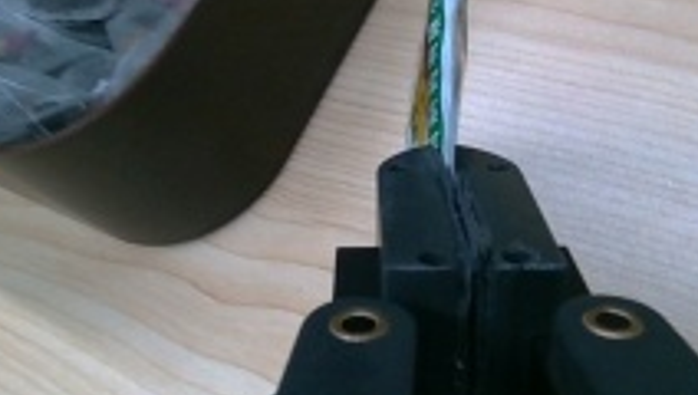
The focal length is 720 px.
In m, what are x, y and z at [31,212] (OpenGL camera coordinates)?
(-0.111, -0.005, -0.256)

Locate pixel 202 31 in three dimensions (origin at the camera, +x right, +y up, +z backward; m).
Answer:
(-0.036, 0.041, -0.177)

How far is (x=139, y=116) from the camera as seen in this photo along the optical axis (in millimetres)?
175

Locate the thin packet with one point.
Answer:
(439, 70)

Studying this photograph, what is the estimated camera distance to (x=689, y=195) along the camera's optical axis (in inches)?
6.80

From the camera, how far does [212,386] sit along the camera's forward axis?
200 mm

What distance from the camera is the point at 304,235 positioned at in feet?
0.687

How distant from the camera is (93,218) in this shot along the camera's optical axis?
213mm

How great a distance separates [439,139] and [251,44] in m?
0.090

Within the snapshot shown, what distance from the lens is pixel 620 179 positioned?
18.2 cm

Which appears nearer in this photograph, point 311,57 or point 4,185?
point 311,57

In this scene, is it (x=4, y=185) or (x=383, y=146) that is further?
(x=4, y=185)

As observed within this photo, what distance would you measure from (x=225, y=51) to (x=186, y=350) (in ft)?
0.280

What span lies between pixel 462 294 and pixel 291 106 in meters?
0.144

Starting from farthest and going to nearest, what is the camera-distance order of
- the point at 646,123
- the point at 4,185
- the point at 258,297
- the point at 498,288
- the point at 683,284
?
the point at 4,185, the point at 258,297, the point at 646,123, the point at 683,284, the point at 498,288

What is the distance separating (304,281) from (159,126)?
0.192 ft

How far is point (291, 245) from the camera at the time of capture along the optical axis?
8.26 inches

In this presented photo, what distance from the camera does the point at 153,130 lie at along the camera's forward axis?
0.590 ft
